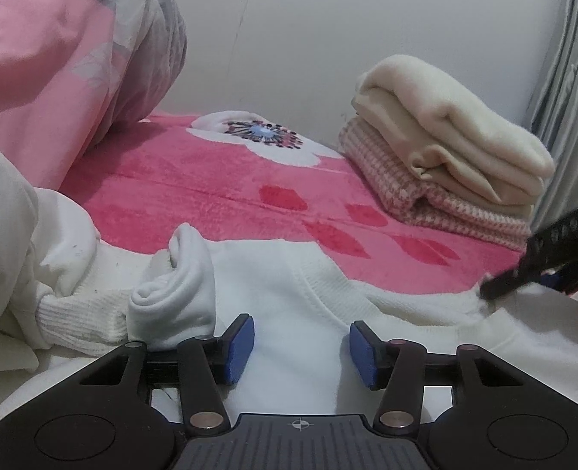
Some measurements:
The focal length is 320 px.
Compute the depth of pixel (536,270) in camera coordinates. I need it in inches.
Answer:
About 6.8 inches from the camera.
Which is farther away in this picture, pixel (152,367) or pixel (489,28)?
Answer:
pixel (489,28)
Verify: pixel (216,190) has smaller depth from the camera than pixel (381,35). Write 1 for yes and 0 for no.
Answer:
1
